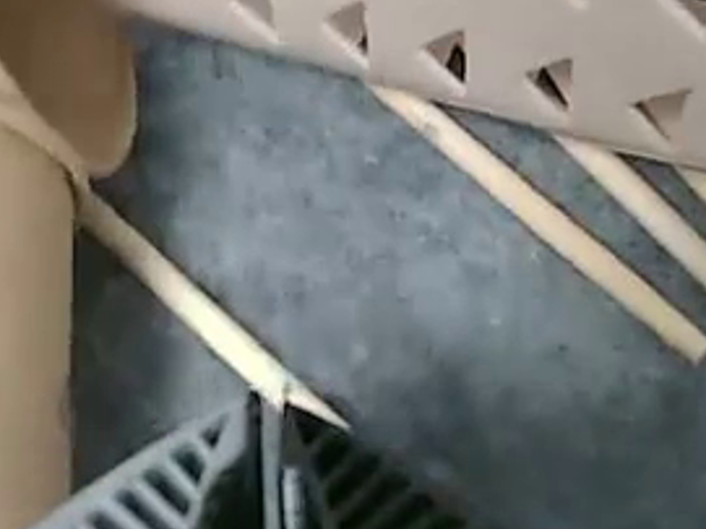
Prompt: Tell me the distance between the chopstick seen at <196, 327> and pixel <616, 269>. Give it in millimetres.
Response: about 68 millimetres

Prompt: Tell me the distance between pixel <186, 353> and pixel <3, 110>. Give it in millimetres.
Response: about 55 millimetres

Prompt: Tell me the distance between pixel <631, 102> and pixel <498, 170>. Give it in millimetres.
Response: about 32 millimetres

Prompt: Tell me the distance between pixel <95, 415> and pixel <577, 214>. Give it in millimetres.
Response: about 85 millimetres

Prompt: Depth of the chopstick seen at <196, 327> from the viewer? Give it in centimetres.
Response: about 18.9 centimetres

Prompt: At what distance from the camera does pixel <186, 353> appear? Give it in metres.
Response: about 0.189 metres

